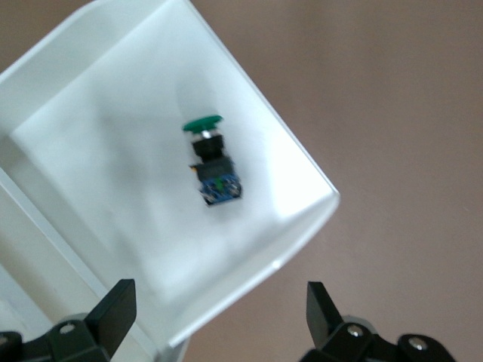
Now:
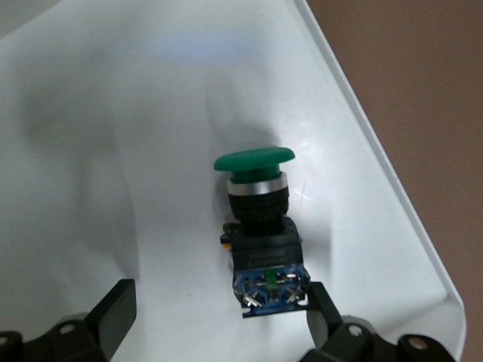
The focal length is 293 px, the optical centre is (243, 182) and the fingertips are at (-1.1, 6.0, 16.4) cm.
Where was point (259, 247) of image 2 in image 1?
[209, 167]
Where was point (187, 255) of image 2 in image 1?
[177, 186]
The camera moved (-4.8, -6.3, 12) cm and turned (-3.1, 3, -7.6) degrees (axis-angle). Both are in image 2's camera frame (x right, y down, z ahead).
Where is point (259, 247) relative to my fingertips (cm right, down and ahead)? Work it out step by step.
Same point in image 1: (209, 167)
Lens distortion: small
Without the rotation = (209, 167) rotated by (3.1, -3, 7.6) degrees = (197, 145)
Parallax in y = 145 - 247 = -102 px
Pixels from centre = 145 - 182 = -37 px
Depth = (focal length × move down - pixels from centre × move ahead) / parallax = (293 × (-6.3) - (-37) × 12) / (-102) = (-1845.9 - (-444)) / (-102) = -1401.9 / (-102) = 13.7 cm
Right of the camera = (x - centre x) × depth / focal length = (259 - 243) × 13.7 / 293 = 0.7 cm
Down from the camera = (y - centre y) × depth / focal length = (247 - 182) × 13.7 / 293 = 3.0 cm
From the fingertips = (right, down, depth) - fingertips = (0.7, 3.0, 13.7) - (-1.1, 6.0, 16.4) = (1.8, -3.0, -2.7) cm
Between the fingers? no
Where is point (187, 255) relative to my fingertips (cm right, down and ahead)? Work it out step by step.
Same point in image 1: (177, 186)
Lens distortion: small
Without the rotation = (177, 186) rotated by (3.1, -3, 7.6) degrees = (162, 160)
Parallax in y = 160 - 255 = -95 px
Pixels from centre = 160 - 182 = -22 px
Depth = (focal length × move down - pixels from centre × move ahead) / parallax = (293 × (-6.3) - (-22) × 12) / (-95) = (-1845.9 - (-264)) / (-95) = -1581.9 / (-95) = 16.7 cm
Right of the camera = (x - centre x) × depth / focal length = (187 - 243) × 16.7 / 293 = -3.2 cm
Down from the camera = (y - centre y) × depth / focal length = (255 - 182) × 16.7 / 293 = 4.2 cm
From the fingertips = (right, down, depth) - fingertips = (-3.2, 4.2, 16.7) - (-1.1, 6.0, 16.4) = (-2.1, -1.8, 0.3) cm
Between the fingers? maybe
